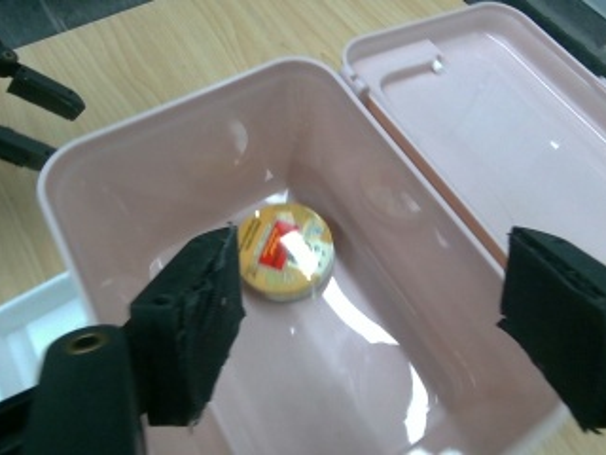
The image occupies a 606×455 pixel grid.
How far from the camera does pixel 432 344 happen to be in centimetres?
27.6

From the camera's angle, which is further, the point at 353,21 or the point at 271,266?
the point at 353,21

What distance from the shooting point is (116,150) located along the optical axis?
217 millimetres

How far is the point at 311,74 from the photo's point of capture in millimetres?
232

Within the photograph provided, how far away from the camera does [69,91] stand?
28.9cm

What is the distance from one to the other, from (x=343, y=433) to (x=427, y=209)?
0.155 meters

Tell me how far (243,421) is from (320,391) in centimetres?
5.3

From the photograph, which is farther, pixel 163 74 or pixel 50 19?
pixel 50 19

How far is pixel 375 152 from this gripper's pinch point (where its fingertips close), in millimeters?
124

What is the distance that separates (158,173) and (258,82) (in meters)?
0.078

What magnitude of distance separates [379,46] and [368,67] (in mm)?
16

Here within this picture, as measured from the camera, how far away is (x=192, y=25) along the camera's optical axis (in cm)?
42.8

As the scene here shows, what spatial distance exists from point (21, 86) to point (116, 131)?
121 millimetres

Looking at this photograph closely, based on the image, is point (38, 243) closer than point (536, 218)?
No

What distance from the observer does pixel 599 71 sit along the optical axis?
119.6 cm

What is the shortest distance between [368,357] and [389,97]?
0.570ft

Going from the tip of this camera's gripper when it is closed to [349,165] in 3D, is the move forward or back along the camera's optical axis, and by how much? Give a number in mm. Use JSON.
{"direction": "forward", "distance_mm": 147}

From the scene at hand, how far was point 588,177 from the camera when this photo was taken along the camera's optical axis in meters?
0.239

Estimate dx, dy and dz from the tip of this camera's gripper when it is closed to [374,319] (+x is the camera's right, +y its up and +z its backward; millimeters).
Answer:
(33, -57, -179)

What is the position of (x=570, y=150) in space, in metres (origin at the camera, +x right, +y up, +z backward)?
(0.171, 0.049, -0.248)

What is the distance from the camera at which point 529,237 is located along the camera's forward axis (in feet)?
0.285

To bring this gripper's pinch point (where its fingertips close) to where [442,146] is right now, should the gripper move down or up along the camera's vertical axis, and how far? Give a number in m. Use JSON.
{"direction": "up", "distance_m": 0.058}

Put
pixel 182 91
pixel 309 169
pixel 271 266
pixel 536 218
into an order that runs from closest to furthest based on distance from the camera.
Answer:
pixel 536 218, pixel 271 266, pixel 309 169, pixel 182 91

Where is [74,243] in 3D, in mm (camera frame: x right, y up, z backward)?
(-103, -7, -195)

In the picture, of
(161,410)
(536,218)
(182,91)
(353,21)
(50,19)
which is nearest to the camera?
(161,410)

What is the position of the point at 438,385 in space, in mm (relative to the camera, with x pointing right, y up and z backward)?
(92, -107, -269)

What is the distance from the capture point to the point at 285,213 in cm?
29.7
